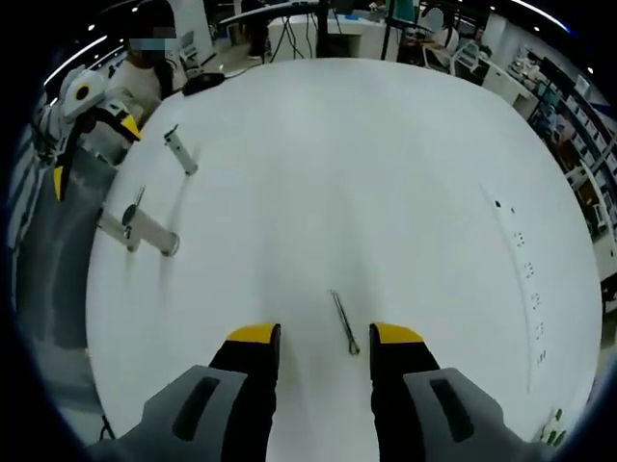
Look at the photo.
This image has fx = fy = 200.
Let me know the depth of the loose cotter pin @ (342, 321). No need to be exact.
14 cm, roughly.

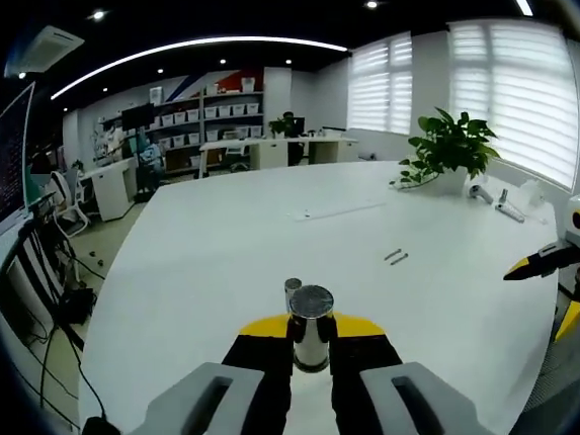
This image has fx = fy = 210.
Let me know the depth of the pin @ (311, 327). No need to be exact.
9 cm, roughly.

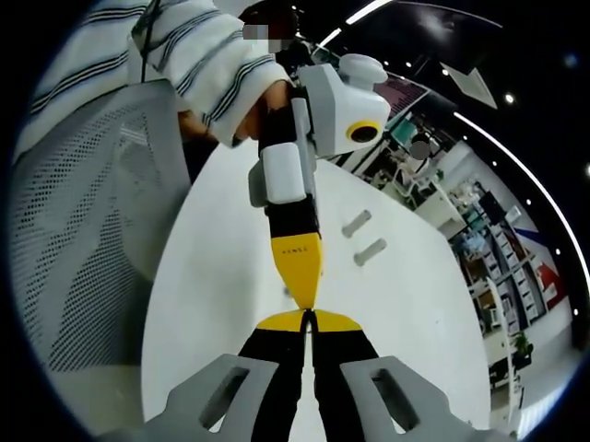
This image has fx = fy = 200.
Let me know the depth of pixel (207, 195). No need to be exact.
26 cm, roughly.

